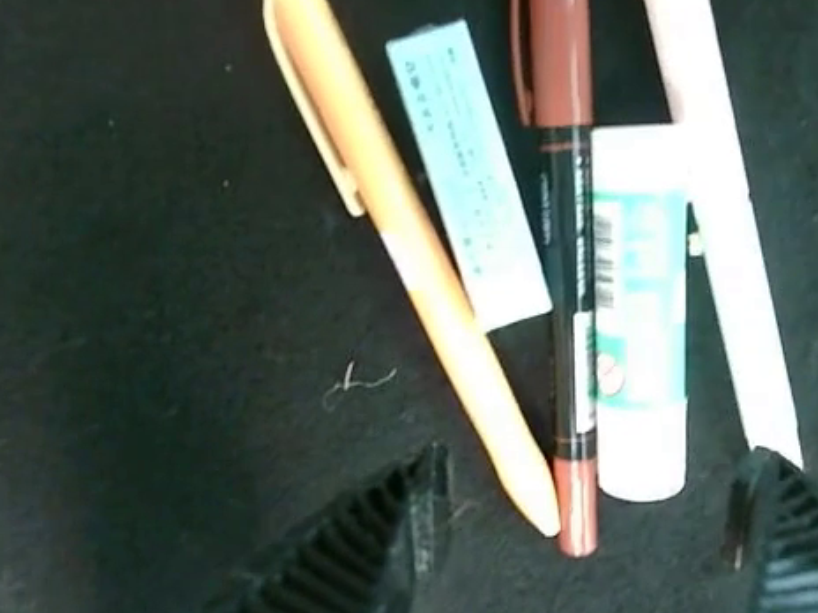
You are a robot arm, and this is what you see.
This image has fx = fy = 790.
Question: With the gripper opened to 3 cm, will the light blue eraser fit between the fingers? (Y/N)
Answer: Y

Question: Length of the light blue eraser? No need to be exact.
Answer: 7 cm

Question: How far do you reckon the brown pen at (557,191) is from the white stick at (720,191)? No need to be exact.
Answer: 4 cm

